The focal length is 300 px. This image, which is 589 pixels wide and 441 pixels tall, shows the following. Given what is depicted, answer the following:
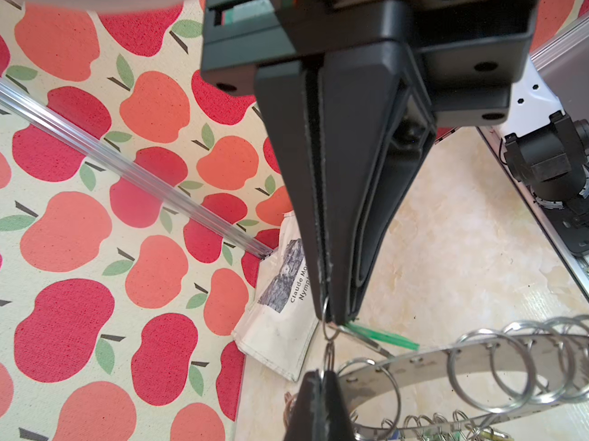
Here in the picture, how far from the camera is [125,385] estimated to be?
0.66 m

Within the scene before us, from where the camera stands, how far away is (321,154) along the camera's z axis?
92 millimetres

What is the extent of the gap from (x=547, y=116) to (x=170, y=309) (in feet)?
2.67

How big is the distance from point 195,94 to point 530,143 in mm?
643

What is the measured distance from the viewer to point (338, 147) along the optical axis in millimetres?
84

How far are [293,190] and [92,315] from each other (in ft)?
2.42

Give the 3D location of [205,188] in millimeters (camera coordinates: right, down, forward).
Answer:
(-252, -88, 901)

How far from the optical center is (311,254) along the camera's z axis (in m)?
0.10

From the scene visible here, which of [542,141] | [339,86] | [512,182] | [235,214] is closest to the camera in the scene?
[339,86]

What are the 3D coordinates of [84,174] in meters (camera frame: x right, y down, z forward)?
(-0.509, -0.107, 0.787)

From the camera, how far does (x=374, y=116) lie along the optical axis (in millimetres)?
76

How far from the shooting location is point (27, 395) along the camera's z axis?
0.56 meters

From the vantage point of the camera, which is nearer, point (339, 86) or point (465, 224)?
point (339, 86)

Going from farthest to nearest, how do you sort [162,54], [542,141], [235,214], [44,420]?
[235,214] → [162,54] → [44,420] → [542,141]

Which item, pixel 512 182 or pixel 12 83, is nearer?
pixel 512 182

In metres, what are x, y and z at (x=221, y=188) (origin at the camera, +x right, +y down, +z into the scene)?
(-0.208, -0.089, 0.896)

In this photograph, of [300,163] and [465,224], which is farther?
[465,224]

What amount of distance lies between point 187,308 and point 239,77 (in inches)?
31.46

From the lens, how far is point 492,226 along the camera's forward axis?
0.48m

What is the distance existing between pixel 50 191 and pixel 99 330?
1.020 feet

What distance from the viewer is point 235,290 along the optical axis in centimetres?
93.8

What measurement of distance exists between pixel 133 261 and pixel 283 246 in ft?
1.20

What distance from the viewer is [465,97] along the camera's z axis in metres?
0.10
